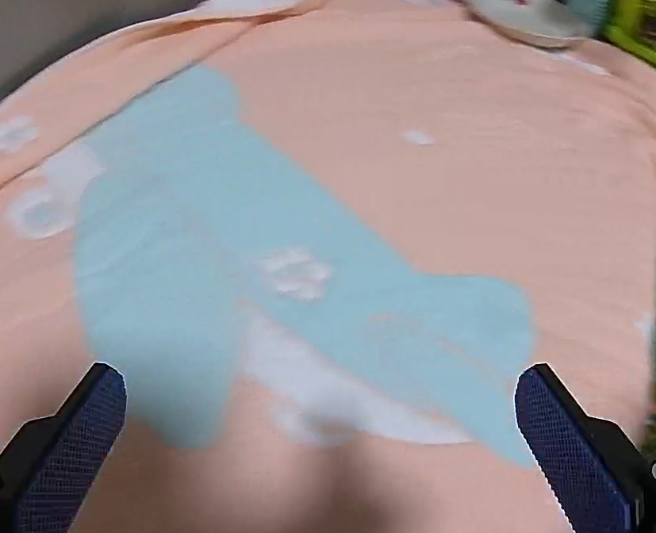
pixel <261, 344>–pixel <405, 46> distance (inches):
15.7
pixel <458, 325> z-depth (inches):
10.1
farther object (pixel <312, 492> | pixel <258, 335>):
pixel <258, 335>
